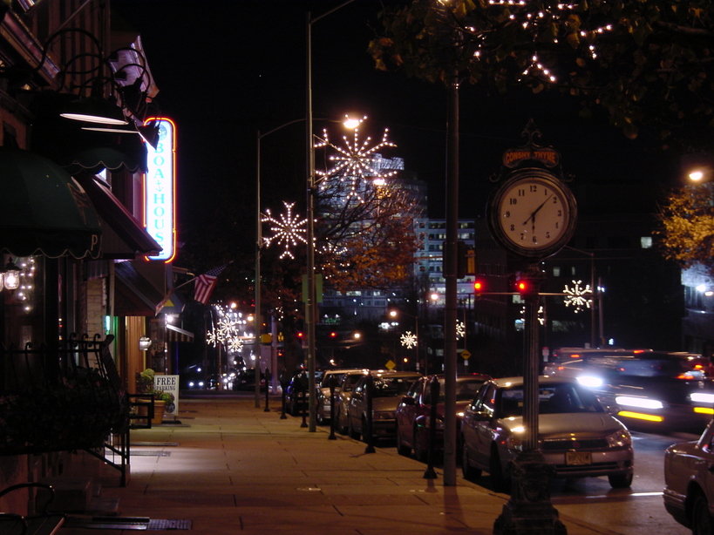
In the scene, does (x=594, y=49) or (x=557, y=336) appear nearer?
(x=594, y=49)

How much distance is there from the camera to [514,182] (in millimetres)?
9445

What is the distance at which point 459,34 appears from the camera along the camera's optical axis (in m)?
8.67

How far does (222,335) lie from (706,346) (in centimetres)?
3009

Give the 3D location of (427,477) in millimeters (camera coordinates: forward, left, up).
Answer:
(14930, -1069, -3188)

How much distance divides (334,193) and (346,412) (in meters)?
16.3

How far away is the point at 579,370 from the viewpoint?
2734 centimetres

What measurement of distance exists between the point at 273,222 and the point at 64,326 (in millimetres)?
29596

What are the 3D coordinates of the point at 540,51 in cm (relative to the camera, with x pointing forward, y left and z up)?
(800, -148, 175)

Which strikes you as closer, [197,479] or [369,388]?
[197,479]

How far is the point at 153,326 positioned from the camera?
32531mm

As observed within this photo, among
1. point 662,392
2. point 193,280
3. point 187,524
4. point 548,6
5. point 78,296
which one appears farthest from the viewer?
point 193,280

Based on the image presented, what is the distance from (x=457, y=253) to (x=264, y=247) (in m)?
27.3

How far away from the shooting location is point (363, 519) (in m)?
11.1

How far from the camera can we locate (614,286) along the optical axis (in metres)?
70.8

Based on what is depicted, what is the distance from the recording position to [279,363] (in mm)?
77688

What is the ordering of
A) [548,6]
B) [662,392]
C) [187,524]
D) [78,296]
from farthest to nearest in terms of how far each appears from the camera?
1. [662,392]
2. [78,296]
3. [187,524]
4. [548,6]

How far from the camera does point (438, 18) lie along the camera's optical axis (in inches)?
313

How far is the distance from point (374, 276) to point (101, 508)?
96.0 ft

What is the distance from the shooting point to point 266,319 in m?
54.8

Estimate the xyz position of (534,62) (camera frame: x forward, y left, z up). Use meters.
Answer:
(8.34, -1.50, 1.74)

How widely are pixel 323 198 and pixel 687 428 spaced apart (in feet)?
66.9

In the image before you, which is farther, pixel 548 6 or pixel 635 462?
pixel 635 462
